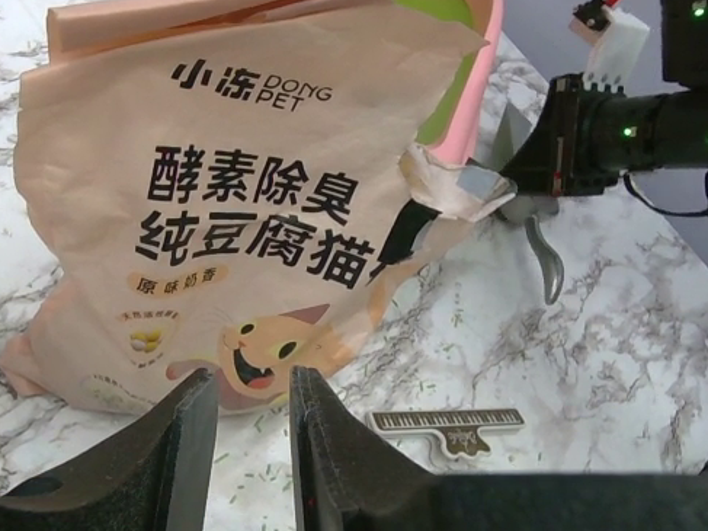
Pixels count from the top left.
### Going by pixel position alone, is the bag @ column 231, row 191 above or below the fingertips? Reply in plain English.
In the picture, the bag @ column 231, row 191 is above the fingertips.

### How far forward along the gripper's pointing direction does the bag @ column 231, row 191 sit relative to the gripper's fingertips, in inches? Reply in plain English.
Projected onto the approach axis, the distance from the fingertips to the bag @ column 231, row 191 comes to 4.4 in.

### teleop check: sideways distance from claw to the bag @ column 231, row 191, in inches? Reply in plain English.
In the left-right direction, the bag @ column 231, row 191 is displaced from the claw by 0.5 in left.

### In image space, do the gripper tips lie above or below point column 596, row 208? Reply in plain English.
The gripper tips appear below point column 596, row 208 in the image.

